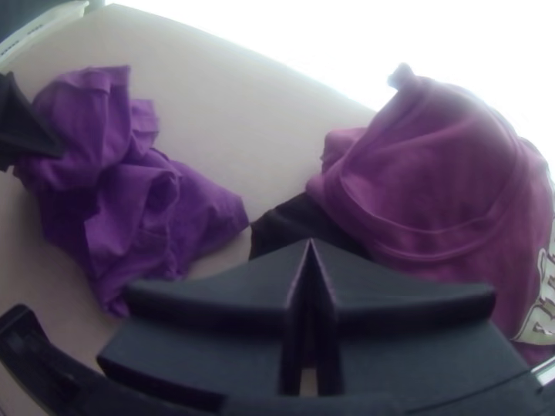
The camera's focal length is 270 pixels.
Is the surface at (444, 199) more distant from the camera than 77 millimetres?
A) No
B) Yes
B) Yes
What's the distance to the surface at (206, 204) from the camera position?
A) 238 millimetres
B) 360 millimetres
A) 238 millimetres
Give me the range from the camera to the surface at (336, 48).
A) 967 millimetres
B) 508 millimetres
B) 508 millimetres
